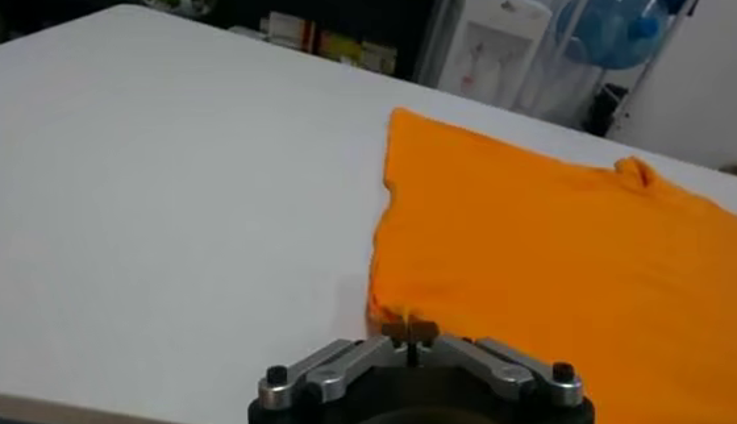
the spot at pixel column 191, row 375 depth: 23.3 centimeters
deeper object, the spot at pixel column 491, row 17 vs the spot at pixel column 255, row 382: The spot at pixel column 491, row 17
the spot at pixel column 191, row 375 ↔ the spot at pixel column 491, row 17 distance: 147.2 centimeters
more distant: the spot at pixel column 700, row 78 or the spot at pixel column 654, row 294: The spot at pixel column 700, row 78
